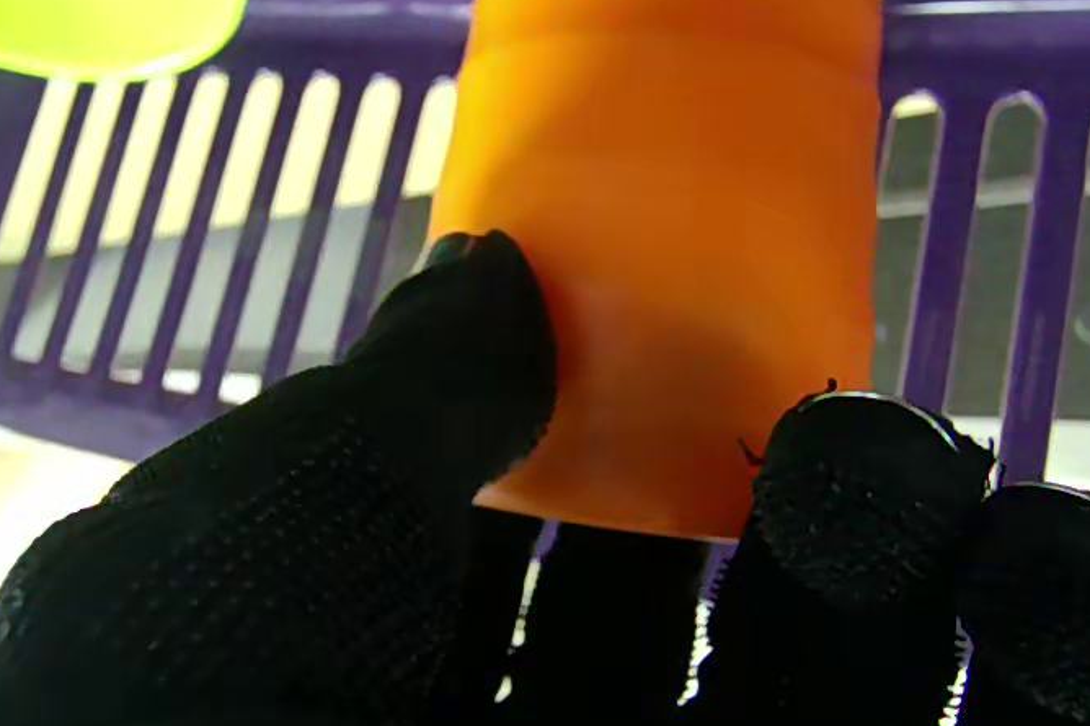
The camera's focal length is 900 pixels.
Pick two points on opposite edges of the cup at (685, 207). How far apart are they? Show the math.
Physical span ≈ 6.5 cm
Opposite edges: (433, 198), (875, 214)
Span in pixels = √((875 - 433)² + (214 - 198)²) = 442 px
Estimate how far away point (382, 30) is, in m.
0.253
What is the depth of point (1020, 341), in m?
0.188
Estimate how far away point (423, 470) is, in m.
0.083
